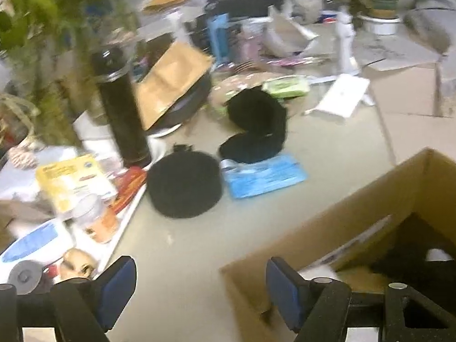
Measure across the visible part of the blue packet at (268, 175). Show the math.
Actual span ≈ 13.4 cm
Edges: (224, 180), (304, 171)
Span in the image = √((304 − 224)² + (180 − 171)²) = 81 px
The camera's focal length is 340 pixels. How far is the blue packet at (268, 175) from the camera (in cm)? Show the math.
Depth = focal length × actual span ÷ span in the image = 340 × 13.4 ÷ 81 = 56.2 cm
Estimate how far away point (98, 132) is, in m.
0.781
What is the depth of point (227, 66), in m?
0.893
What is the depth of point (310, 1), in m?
1.156
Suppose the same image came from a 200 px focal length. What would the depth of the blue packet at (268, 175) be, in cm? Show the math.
Depth = focal length × actual span ÷ span in the image = 200 × 13.4 ÷ 81 = 33.1 cm
